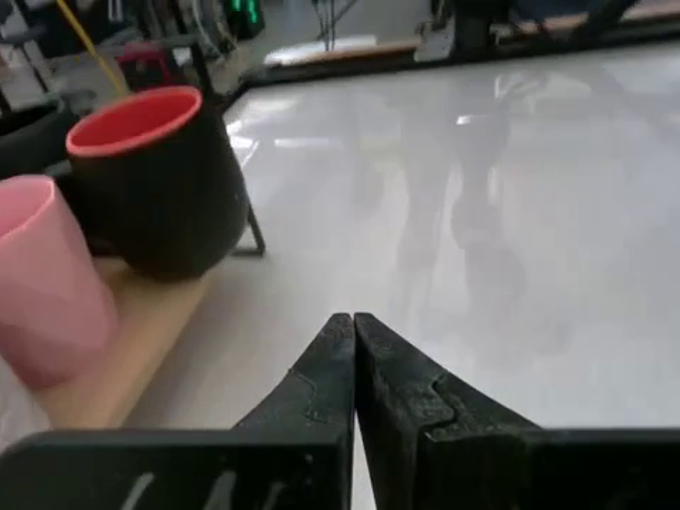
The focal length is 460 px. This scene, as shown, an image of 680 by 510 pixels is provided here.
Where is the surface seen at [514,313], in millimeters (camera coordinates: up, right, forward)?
(-37, 110, 298)

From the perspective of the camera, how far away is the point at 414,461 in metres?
0.06

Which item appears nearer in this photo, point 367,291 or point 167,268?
point 167,268

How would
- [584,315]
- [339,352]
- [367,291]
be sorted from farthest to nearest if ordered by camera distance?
[367,291] > [584,315] > [339,352]

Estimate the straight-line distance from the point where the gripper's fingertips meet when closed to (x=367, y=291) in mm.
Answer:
230

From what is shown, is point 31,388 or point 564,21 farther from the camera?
point 564,21

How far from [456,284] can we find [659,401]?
5.15 inches

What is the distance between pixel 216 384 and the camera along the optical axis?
294mm

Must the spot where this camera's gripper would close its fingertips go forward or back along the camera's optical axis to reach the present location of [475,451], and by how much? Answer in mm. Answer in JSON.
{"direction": "back", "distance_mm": 65}

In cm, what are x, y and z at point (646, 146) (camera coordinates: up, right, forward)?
(9.5, 26.7, 41.7)

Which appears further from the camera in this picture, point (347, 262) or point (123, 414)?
point (347, 262)

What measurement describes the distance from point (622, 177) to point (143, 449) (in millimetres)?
439

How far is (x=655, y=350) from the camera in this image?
0.26m

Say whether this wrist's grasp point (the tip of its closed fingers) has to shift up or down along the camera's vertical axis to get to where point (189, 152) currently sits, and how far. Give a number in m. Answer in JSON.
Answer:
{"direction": "up", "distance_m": 0.080}

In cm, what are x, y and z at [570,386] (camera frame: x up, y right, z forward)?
(-7.0, 12.3, 25.2)

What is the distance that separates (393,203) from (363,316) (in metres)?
0.33

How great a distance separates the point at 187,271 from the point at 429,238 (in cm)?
18.9

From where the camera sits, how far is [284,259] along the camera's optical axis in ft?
1.27

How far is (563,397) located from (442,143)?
1.023 ft

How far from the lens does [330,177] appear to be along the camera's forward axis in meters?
0.48

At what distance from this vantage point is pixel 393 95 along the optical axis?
0.62m

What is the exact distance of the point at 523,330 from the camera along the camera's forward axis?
286 mm

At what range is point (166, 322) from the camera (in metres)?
0.29

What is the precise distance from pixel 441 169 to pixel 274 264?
191 millimetres

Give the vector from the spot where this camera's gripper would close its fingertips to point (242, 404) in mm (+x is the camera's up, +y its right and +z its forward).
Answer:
(-72, -63, 169)

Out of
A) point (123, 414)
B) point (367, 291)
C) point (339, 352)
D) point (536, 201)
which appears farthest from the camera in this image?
point (536, 201)

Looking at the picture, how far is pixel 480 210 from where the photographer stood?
1.283 ft
